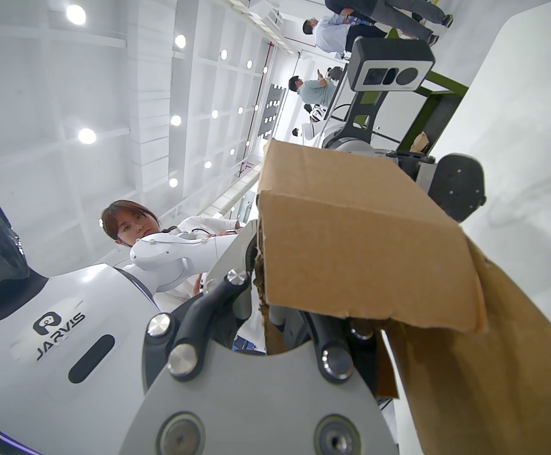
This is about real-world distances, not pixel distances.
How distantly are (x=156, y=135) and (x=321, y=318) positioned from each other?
4.953m

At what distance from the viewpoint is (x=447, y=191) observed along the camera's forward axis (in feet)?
0.525

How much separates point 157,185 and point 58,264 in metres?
2.267

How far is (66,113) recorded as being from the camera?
2799 millimetres

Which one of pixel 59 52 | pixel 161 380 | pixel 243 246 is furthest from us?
pixel 59 52

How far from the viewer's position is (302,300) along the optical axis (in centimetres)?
6.2

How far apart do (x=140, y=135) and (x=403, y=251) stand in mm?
4750

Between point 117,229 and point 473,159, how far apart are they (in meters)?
0.937

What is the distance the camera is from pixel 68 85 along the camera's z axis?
8.837 feet

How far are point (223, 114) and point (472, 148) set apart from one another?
599.3 centimetres

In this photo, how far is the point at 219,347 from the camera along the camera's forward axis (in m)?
0.061

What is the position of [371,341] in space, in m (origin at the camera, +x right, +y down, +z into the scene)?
(0.033, 0.041, 0.063)

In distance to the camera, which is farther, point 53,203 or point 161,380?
point 53,203

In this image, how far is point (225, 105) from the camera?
542.1cm

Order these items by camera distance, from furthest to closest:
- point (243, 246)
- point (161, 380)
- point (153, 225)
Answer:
point (153, 225)
point (243, 246)
point (161, 380)

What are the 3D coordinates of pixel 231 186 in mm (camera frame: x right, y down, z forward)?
(-1247, -925, 6658)

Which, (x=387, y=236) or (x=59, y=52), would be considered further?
(x=59, y=52)

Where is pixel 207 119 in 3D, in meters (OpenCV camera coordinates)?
(-1.537, -2.377, 5.047)

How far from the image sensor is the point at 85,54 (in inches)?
107.26

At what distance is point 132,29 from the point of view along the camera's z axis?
308.5cm

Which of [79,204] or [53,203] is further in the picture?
[79,204]

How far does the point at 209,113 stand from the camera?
5033mm

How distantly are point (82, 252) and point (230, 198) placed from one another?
12.322 ft
